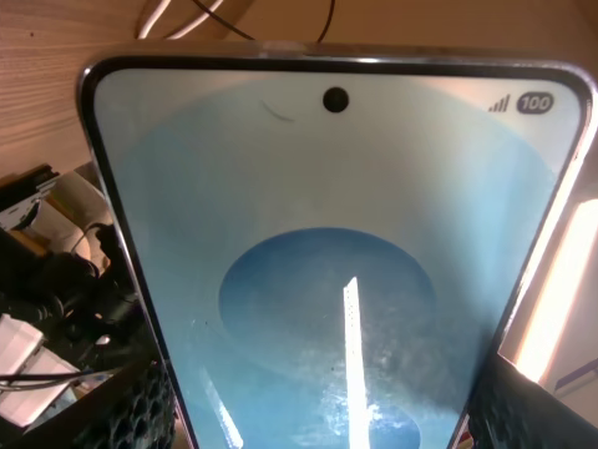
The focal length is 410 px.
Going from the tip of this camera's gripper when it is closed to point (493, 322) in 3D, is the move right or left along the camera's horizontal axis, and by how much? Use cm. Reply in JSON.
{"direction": "right", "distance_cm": 3.2}

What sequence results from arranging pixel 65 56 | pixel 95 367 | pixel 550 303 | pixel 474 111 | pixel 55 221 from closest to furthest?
pixel 474 111
pixel 65 56
pixel 95 367
pixel 55 221
pixel 550 303

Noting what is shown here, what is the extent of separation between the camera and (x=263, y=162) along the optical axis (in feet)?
0.20

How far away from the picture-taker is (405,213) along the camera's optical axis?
6.4 cm

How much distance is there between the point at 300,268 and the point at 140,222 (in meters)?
0.03

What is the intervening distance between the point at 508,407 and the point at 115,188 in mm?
78

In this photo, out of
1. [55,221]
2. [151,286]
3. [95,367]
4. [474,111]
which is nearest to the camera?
[474,111]

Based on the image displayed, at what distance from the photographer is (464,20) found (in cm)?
75.9

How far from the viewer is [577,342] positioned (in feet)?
7.04

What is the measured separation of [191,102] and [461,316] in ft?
0.20

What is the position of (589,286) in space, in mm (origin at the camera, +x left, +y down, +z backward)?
(-1680, 356, -2212)

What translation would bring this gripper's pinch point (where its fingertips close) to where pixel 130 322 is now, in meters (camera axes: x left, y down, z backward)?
(0.199, 0.079, -0.381)

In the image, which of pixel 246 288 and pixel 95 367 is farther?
pixel 95 367

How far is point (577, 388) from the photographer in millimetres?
2096

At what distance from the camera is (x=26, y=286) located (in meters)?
0.46

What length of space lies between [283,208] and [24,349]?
0.52 meters

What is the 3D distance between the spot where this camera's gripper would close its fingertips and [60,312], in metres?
0.46

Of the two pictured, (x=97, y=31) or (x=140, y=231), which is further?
(x=97, y=31)

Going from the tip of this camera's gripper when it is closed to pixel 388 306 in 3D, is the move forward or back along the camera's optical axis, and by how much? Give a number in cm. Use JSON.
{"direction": "back", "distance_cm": 2.1}

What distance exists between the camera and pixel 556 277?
80.96 inches

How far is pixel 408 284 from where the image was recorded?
0.234ft

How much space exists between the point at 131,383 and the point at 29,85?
0.41m

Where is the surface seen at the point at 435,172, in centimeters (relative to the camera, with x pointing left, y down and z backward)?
(-2.1, -0.8, -6.0)

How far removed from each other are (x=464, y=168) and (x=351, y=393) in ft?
0.18

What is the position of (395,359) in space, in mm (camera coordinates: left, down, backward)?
(-20, 28, -82)

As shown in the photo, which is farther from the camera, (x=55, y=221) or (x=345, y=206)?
(x=55, y=221)

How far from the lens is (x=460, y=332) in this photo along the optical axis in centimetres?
7.6
